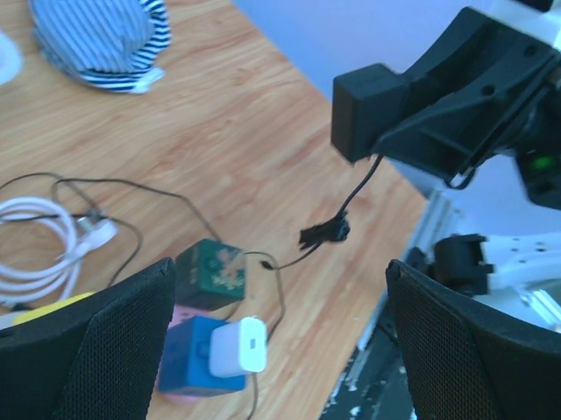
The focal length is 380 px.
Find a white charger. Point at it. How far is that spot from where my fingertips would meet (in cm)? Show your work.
Where the fingertips would meet: at (278, 261), depth ≈ 14.9 cm
White charger: at (238, 353), depth ≈ 30.0 cm
Ahead = object depth - fingertip depth = 30.0 - 14.9 = 15.1 cm
Right of the fingertips ≈ -3.2 cm
Down from the fingertips ≈ 9.3 cm
Straight-line distance = √(ahead² + right² + down²) = √(15.1² + (-3.2)² + 9.3²) = 18.0 cm
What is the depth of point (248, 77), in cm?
69.5
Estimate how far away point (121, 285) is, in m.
0.108
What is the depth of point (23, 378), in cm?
6.2
